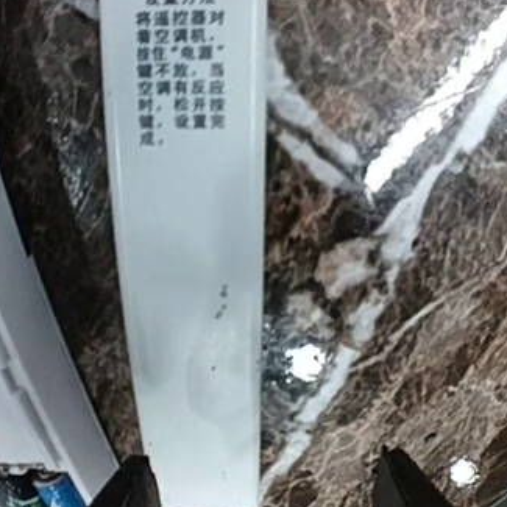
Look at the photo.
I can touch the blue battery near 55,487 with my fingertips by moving 4.6 cm to the left, 1.1 cm down and 0.2 cm forward.
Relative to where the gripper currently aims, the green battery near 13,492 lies 5.7 cm to the left and 1.5 cm down.
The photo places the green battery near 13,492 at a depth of 9.9 cm.
